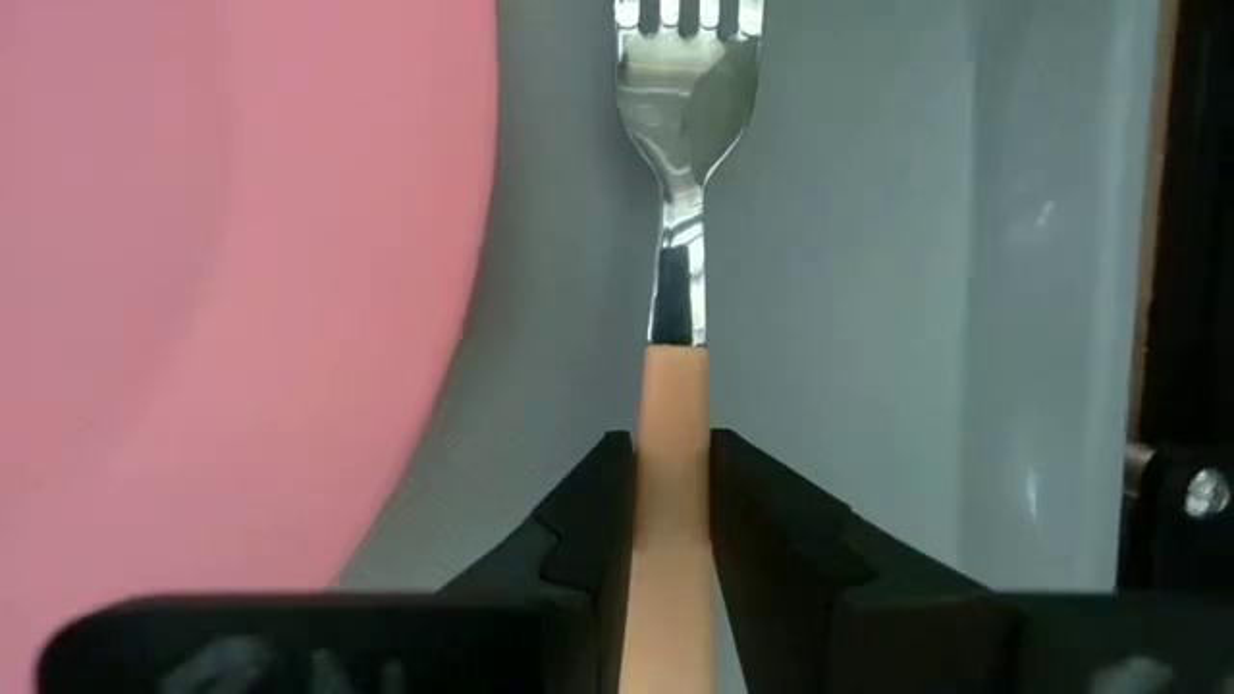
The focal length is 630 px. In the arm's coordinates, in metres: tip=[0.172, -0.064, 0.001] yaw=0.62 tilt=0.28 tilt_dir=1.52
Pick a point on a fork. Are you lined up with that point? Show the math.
Fork: at (687, 74)
Going straight down, the gripper lands at: (675, 451)
Offset right in the picture ~ 0.002 m
Offset up in the picture ~ 0.063 m
Picture right, in the arm's axes = (cos(yaw), sin(yaw)) = (cos(0.62), sin(0.62)) = (0.814, 0.581)
Picture up, in the arm's axes = (-sin(yaw), cos(yaw)) = (-0.581, 0.814)
Move = offset right * picture right + offset up * picture up = 0.002 * (0.814, 0.581) + 0.063 * (-0.581, 0.814) = (-0.035, 0.052) m
New position = tip + move = (0.172, -0.064) + (-0.035, 0.052) = (0.137, -0.012) m
Length of the move = sqrt((-0.035)**2 + 0.052**2) = 0.063 m
Lined up (within 0.02 m)? 0.063 >= 0.02, so no
